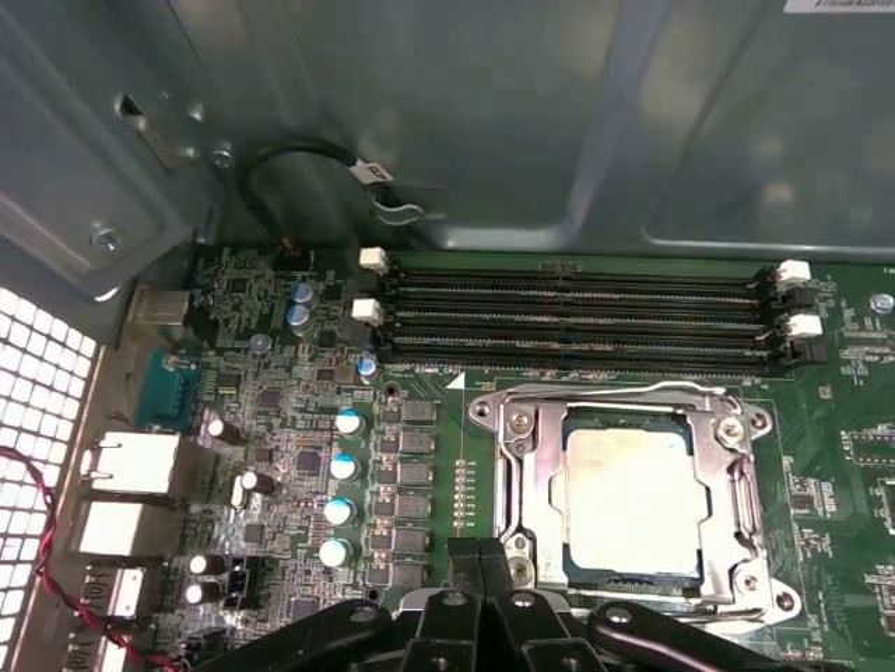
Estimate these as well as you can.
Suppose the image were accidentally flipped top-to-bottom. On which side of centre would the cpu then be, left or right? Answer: Right.
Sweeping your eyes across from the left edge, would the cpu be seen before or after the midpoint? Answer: After.
